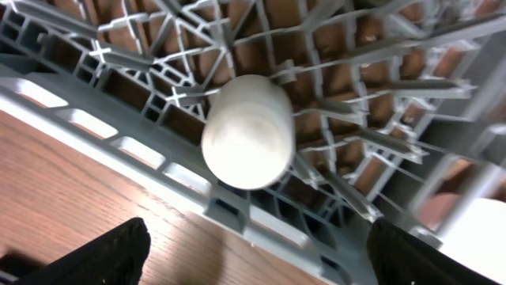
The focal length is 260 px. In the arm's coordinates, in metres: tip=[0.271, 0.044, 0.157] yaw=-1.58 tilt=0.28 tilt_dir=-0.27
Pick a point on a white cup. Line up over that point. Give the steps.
White cup: at (248, 137)
Going straight down, the gripper lands at: (245, 176)
Error right in the image ≈ 0.002 m
Error up in the image ≈ 0.026 m
Image right, in the arm's axes = (cos(yaw), sin(yaw)) = (cos(-1.58), sin(-1.58)) = (-0.009, -1.000)
Image up, in the arm's axes = (-sin(yaw), cos(yaw)) = (1.000, -0.009)
Move = error right × image right + error up × image up = 0.002 × (-0.009, -1.000) + 0.026 × (1.000, -0.009) = (0.026, -0.002) m
Goal = tip + move = (0.271, 0.044) + (0.026, -0.002) = (0.297, 0.042) m
Length of the move = √(0.026² + (-0.002)²) = 0.026 m
Already lined up (within 0.02 m)? 0.026 ≥ 0.02, so no
